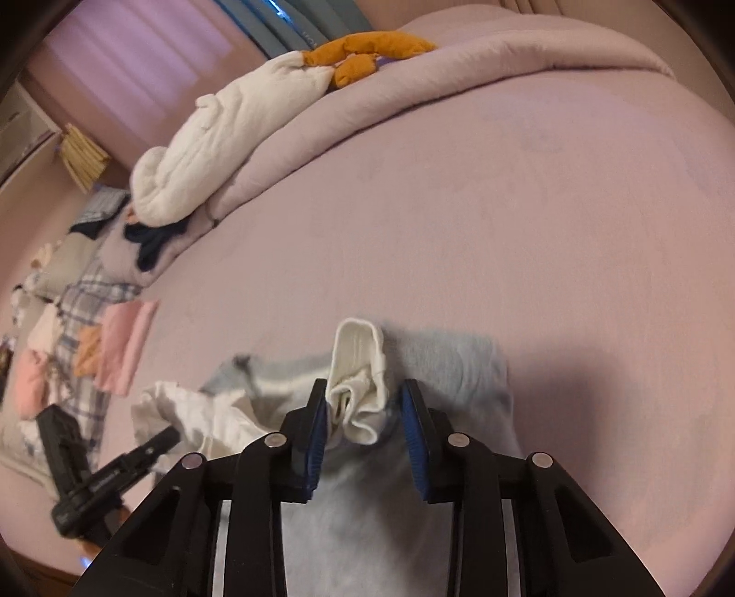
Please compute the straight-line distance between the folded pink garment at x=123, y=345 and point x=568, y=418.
roughly 83.7cm
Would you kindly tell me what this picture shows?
It shows a wide-angle view of a pink-covered bed with a black gripper over grey and white cloth, a white and orange plush item at the far edge, and more folded fabrics off to the left.
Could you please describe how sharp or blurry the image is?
Rather soft and slightly blurry
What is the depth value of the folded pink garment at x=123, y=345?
roughly 52.3cm
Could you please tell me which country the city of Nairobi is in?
Kenya
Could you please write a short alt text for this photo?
A black gripper is poised over grey and white fabric on a pink bed.
